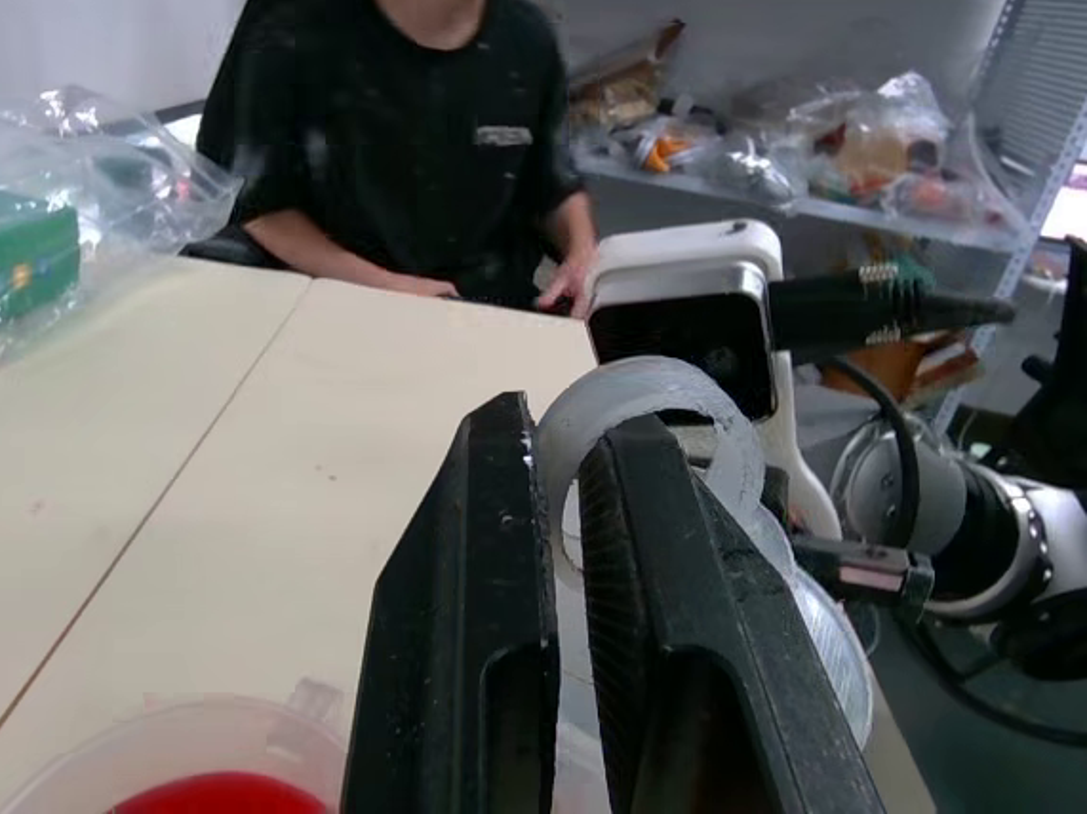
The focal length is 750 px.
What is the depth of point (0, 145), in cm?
50.5
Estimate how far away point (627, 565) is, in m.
0.07
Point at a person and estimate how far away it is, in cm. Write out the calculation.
Position in the image: (410, 130)
Endpoints: (206, 110), (566, 110)
Size in the image = 566 - 206 = 360 px
Real size: about 46.6 cm
Depth = focal length * real size / size in the image = 750 * 46.6 / 360 = 97.1 cm
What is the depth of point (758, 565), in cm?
6.8
